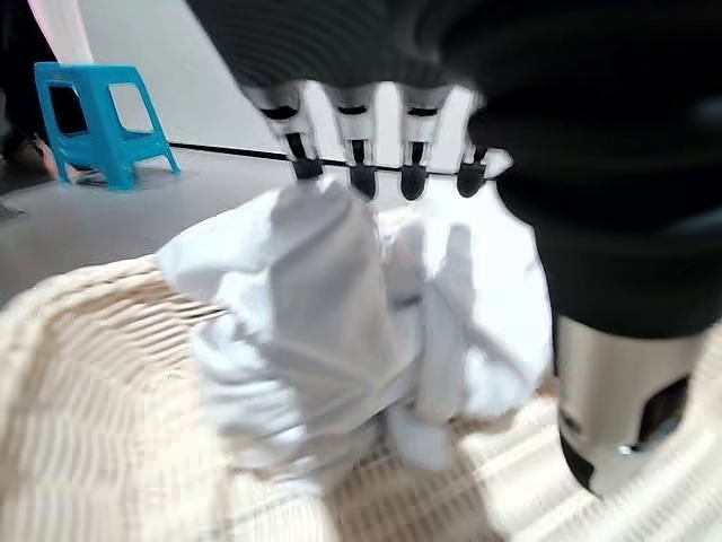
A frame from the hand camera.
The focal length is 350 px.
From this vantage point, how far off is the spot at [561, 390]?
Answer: 0.078 m
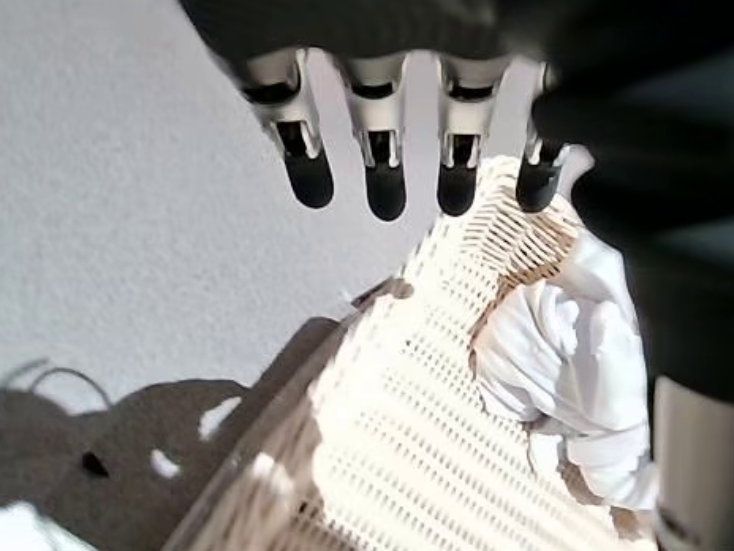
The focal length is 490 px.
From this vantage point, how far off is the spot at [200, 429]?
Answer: 0.508 m
